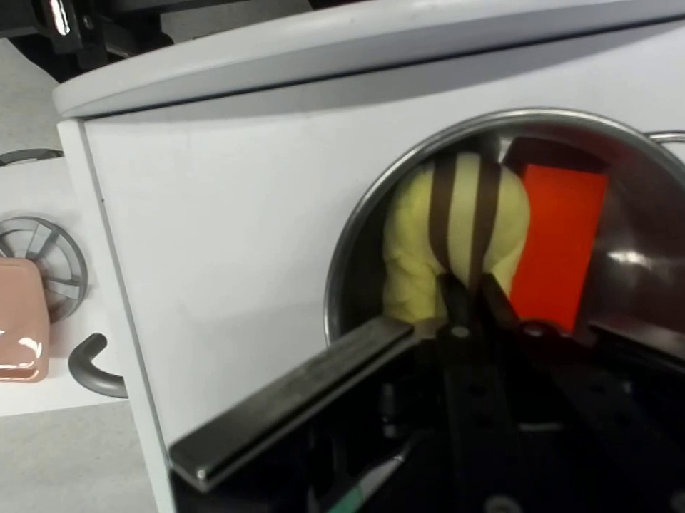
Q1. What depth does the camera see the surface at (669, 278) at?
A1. ~18.1 cm.

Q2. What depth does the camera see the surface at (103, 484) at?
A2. ~124.4 cm.

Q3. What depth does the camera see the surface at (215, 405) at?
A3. ~23.6 cm.

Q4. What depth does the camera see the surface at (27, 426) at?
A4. ~123.7 cm.

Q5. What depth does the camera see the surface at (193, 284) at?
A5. ~22.7 cm.

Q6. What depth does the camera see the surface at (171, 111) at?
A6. ~21.4 cm.

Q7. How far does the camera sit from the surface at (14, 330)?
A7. ~63.2 cm.

